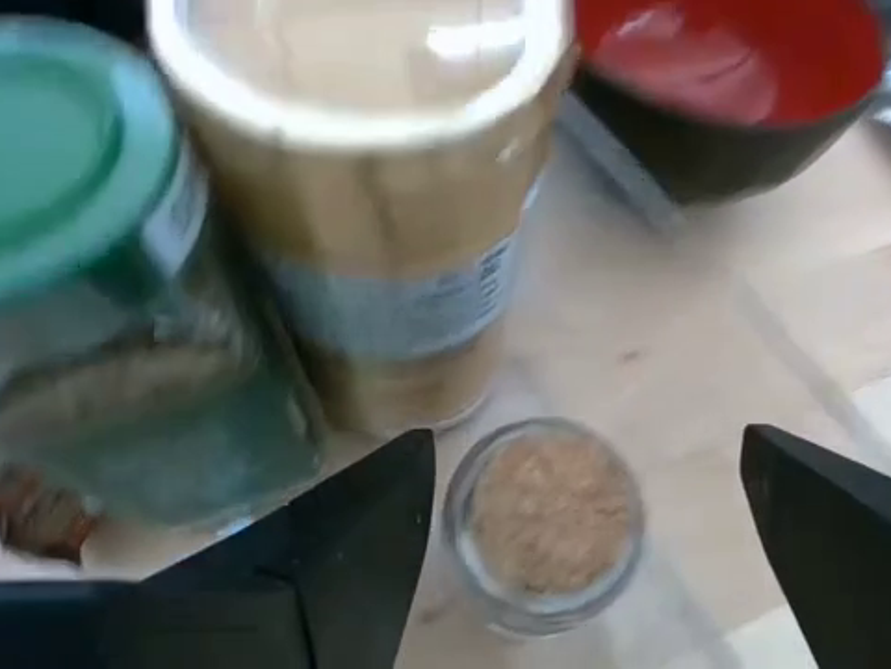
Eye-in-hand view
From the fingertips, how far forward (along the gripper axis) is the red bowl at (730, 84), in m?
Around 0.131 m forward.
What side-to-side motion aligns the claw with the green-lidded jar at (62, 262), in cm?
6.4 cm to the left to line up with the green-lidded jar at (62, 262).
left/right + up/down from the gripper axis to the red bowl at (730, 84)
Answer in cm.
To center the red bowl at (730, 84) on the tool axis, the gripper moves 6.0 cm to the right and 6.8 cm up.
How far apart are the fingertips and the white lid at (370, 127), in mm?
Close to 65 mm.
